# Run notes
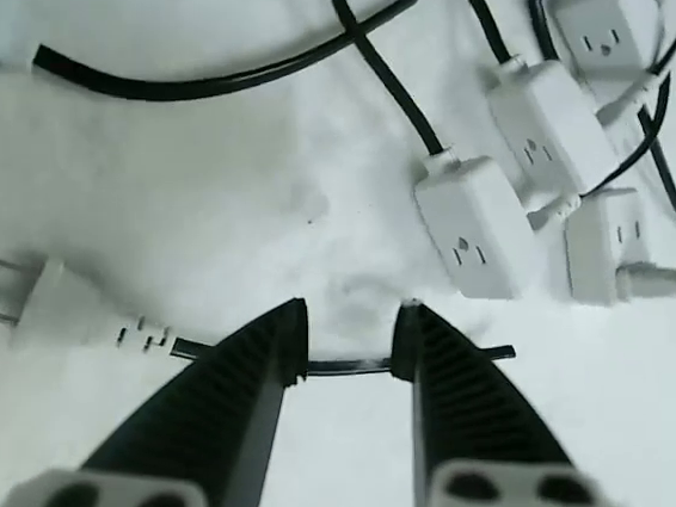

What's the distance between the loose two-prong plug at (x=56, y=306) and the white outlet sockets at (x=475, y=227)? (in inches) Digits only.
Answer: 4.9
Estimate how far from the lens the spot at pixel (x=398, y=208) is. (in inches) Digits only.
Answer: 7.6
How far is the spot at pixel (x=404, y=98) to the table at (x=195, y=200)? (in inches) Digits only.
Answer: 2.8
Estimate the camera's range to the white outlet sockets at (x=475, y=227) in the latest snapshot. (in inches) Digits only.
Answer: 6.9
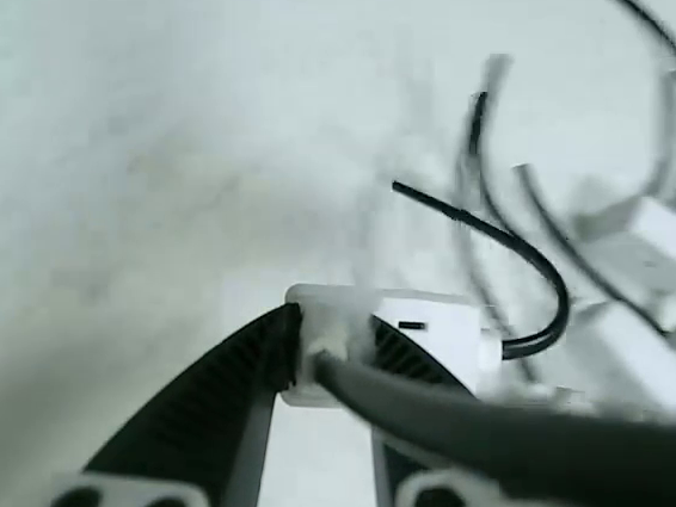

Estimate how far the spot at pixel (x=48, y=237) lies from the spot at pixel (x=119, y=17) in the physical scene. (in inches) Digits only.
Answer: 4.1
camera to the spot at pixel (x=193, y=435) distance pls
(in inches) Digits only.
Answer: 3.6
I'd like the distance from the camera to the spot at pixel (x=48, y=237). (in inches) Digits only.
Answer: 8.5
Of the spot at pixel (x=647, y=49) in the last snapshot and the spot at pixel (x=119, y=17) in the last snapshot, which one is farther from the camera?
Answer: spot at pixel (x=647, y=49) in the last snapshot
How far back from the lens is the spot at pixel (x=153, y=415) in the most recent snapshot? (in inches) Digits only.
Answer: 3.7
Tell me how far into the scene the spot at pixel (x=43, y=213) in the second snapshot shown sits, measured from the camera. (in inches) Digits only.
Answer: 8.6
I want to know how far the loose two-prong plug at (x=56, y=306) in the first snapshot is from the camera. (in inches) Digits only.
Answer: 5.6
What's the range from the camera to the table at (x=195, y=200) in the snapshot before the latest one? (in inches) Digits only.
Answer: 6.3
